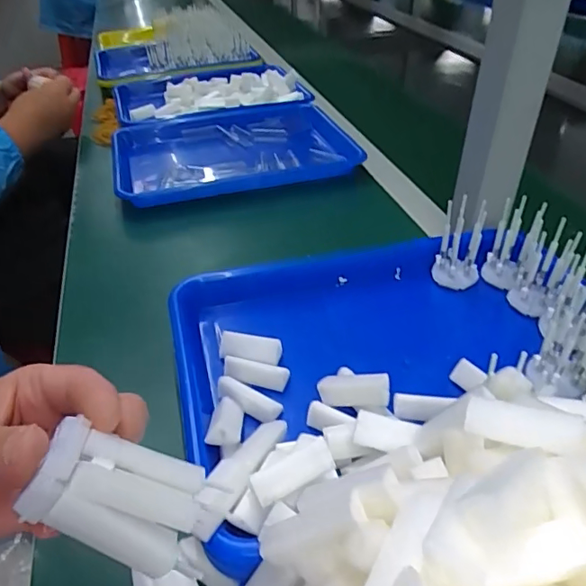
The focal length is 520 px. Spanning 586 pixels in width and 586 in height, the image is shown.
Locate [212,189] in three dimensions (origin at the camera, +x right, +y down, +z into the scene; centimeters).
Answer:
(-10.4, -13.5, 67.2)

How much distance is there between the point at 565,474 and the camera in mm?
195

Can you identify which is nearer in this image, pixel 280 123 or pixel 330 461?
pixel 330 461

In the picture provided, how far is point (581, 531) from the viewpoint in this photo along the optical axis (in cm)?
18.2

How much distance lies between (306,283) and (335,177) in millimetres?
295

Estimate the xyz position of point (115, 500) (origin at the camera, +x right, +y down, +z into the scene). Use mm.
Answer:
(-59, 69, 169)

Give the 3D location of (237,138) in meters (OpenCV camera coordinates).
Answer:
(-0.089, -0.247, 0.828)

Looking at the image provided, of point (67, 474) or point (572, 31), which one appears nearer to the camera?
point (67, 474)

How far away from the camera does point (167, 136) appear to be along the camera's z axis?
0.849 meters

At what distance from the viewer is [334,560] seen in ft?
0.687

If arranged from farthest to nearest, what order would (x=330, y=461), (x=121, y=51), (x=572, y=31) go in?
1. (x=572, y=31)
2. (x=121, y=51)
3. (x=330, y=461)

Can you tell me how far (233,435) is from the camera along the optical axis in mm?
312

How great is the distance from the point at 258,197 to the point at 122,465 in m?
0.550

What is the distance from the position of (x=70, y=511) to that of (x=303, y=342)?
1.094ft

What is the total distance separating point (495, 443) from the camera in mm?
228

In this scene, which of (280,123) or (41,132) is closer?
(280,123)

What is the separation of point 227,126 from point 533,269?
0.572 meters

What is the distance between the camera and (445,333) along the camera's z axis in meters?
0.488

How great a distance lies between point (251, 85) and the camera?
0.950 meters

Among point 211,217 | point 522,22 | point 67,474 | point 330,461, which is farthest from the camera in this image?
point 211,217

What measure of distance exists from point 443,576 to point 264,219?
56.9 cm

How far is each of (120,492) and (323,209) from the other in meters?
0.578

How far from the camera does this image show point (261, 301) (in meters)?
0.464
